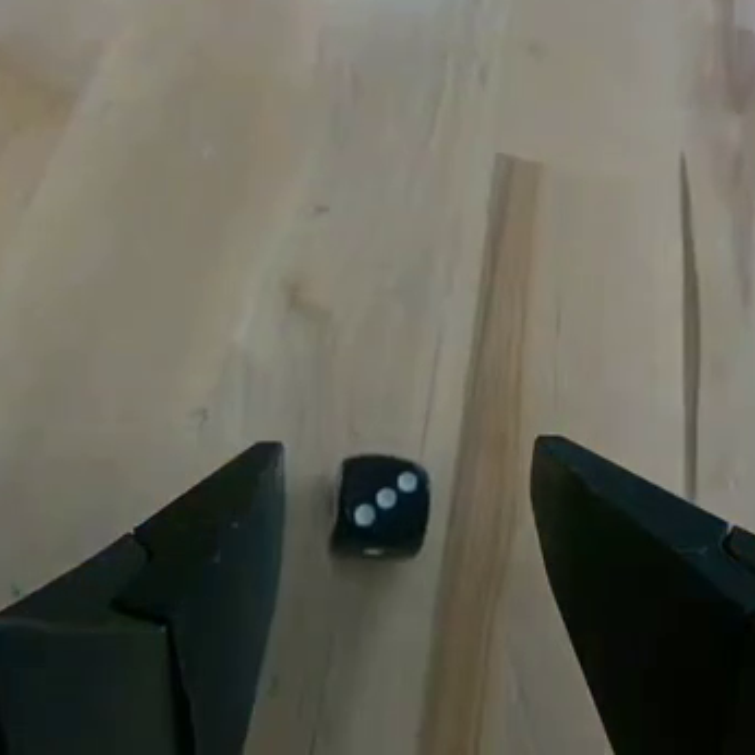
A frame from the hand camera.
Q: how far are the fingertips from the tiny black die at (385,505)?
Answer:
The tiny black die at (385,505) is 0.8 cm away.
